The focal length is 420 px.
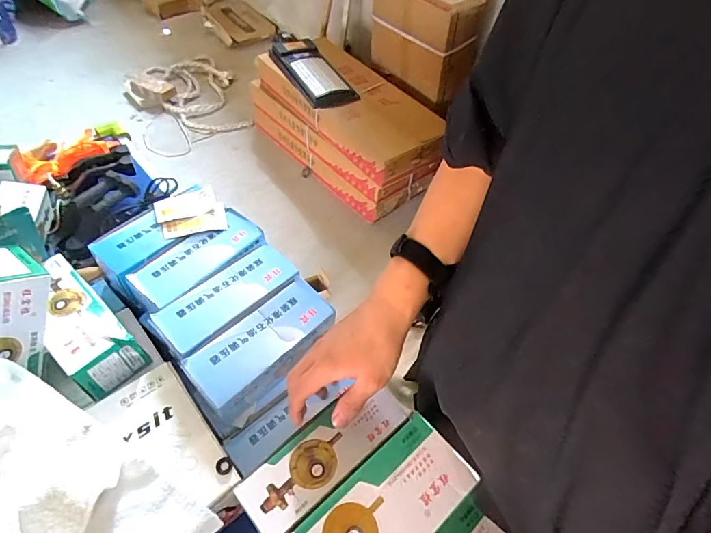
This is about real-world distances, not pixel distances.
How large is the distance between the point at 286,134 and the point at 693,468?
1974 mm

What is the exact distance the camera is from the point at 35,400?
1.322 ft

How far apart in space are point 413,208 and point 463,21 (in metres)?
0.82

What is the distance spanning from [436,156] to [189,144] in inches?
48.75

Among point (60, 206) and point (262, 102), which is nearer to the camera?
point (60, 206)

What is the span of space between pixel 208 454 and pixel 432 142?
1485 mm

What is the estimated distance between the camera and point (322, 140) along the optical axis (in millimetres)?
1835

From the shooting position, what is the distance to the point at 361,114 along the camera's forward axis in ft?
5.70

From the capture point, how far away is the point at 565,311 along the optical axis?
24.6cm

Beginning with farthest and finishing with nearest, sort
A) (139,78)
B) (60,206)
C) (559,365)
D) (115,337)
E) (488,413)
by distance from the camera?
1. (139,78)
2. (60,206)
3. (115,337)
4. (488,413)
5. (559,365)

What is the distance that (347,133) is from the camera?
5.510 feet

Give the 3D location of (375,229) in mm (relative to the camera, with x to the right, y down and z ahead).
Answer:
(94, -173, 1954)

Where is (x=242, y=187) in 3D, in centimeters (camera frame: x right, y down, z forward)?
(-55.7, -38.9, 206.7)

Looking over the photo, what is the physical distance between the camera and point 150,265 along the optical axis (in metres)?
0.56

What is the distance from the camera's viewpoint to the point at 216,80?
7.940 ft

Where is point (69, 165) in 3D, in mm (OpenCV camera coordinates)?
(-569, -202, 835)

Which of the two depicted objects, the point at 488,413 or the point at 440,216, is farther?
the point at 440,216

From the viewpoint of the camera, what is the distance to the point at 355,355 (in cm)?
39.2

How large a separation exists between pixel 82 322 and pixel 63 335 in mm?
23

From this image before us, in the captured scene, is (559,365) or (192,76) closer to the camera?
(559,365)

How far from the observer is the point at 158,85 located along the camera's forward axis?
2.17 m

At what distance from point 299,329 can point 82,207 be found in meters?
0.49

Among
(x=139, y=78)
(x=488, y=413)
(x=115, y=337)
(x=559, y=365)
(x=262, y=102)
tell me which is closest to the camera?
(x=559, y=365)
